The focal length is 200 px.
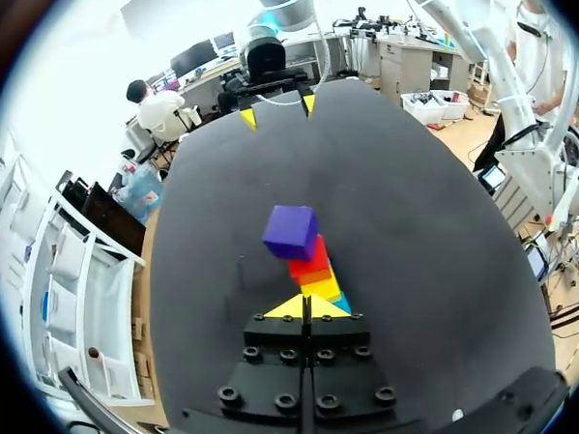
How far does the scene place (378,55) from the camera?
175.0 cm

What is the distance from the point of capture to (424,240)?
246 mm

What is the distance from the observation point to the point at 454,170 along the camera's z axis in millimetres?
293

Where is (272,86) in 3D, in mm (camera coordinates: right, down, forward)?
(-36, -238, 317)

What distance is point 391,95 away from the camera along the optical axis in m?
1.614

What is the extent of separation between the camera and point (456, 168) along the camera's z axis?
11.55 inches

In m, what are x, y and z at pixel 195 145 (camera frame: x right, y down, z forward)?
(-0.304, -0.227, 0.576)

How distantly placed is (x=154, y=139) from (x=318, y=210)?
2.100 metres

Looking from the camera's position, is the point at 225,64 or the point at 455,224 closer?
the point at 455,224

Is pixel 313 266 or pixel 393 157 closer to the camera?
pixel 313 266

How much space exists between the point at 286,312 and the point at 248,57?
36.0 cm

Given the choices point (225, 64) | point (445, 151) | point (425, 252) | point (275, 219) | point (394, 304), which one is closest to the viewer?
point (275, 219)

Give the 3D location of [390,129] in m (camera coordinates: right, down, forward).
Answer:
(0.227, -0.205, 0.396)

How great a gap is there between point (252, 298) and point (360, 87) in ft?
2.197

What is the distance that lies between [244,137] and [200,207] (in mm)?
229

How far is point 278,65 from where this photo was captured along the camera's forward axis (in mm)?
292

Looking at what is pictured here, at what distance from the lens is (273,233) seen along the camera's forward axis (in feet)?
0.456

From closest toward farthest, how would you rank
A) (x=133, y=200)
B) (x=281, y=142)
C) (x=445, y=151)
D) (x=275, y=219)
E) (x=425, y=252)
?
(x=275, y=219), (x=425, y=252), (x=445, y=151), (x=281, y=142), (x=133, y=200)

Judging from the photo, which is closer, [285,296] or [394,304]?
[394,304]

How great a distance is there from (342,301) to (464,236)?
220 millimetres

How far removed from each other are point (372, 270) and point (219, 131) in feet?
1.891

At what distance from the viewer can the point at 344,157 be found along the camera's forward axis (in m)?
0.375

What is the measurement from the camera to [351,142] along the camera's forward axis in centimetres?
39.6
